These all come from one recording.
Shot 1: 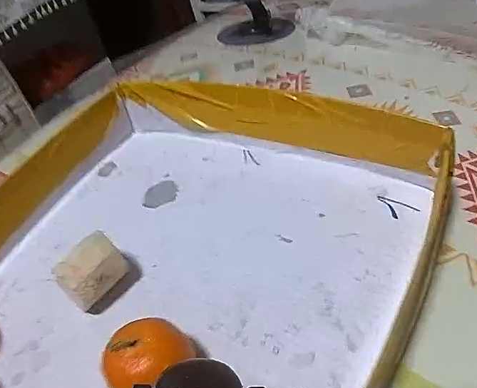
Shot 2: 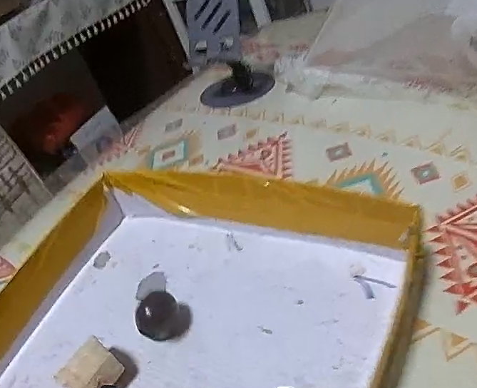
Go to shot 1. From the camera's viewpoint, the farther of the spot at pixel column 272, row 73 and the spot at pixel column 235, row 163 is the spot at pixel column 272, row 73.
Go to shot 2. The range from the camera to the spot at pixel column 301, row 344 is 211mm.
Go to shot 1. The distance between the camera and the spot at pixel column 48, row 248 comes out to 248mm.
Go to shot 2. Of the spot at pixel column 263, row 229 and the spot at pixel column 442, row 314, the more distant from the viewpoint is the spot at pixel column 263, row 229.
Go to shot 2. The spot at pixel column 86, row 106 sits 1515mm from the camera.
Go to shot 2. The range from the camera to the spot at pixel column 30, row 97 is 1453mm.
